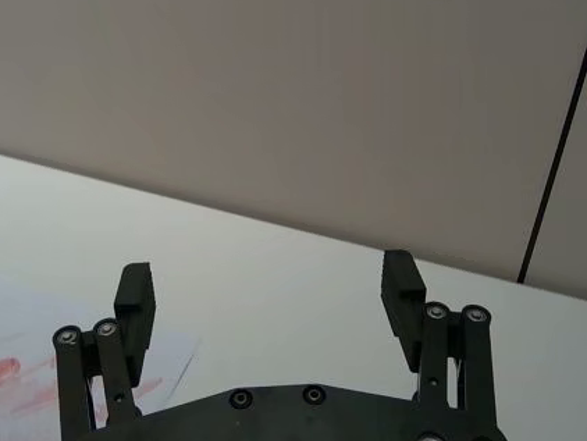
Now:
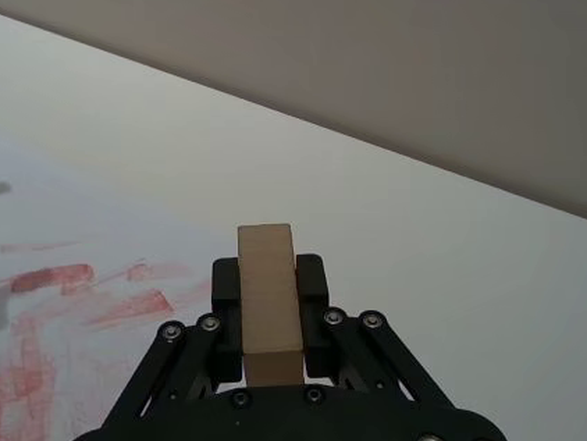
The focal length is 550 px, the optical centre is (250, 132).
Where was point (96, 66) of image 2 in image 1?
[18, 177]
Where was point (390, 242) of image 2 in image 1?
[278, 307]
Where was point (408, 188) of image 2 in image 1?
[294, 259]
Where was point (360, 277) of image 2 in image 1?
[253, 340]
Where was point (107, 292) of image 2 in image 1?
[33, 381]
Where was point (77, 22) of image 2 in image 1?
out of view
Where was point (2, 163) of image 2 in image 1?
out of view
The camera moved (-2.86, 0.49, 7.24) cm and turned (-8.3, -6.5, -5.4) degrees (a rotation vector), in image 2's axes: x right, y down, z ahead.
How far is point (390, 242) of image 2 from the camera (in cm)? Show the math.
Same point in image 1: (278, 307)
Lens distortion: small
With the camera's turn undone = (278, 307) rotated by (8.3, 6.5, 5.4) degrees = (327, 229)
Shift in x = 327 - 390 = -63 px
Pixels from centre = 327 - 250 = 77 px
Depth = (focal length × move right - pixels from centre × move ahead) / shift = (550 × (-2.86) - 77 × 7.24) / (-63) = (-1573 - 557.48) / (-63) = -2130.48 / (-63) = 33.8 cm
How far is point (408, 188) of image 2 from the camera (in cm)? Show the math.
Same point in image 1: (294, 259)
Lens distortion: small
With the camera's turn undone = (294, 259) rotated by (8.3, 6.5, 5.4) degrees = (347, 185)
Shift in x = 347 - 408 = -61 px
Pixels from centre = 347 - 250 = 97 px
Depth = (focal length × move right - pixels from centre × move ahead) / shift = (550 × (-2.86) - 97 × 7.24) / (-61) = (-1573 - 702.28) / (-61) = -2275.28 / (-61) = 37.3 cm
